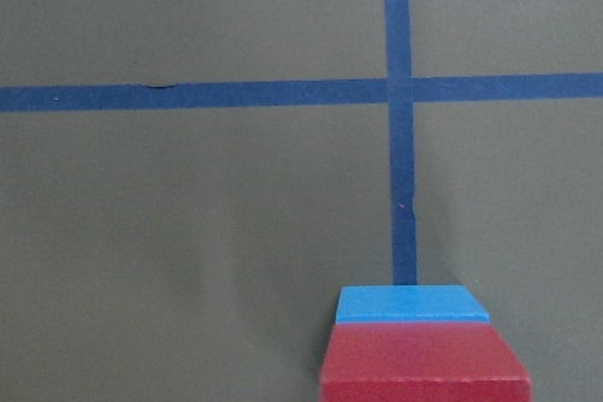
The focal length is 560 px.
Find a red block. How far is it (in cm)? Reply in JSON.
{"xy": [407, 388], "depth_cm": 13.3}
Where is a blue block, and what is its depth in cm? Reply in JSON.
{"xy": [442, 299], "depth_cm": 20.4}
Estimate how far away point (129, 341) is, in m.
0.224
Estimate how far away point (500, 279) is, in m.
0.227
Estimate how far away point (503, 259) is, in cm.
22.7
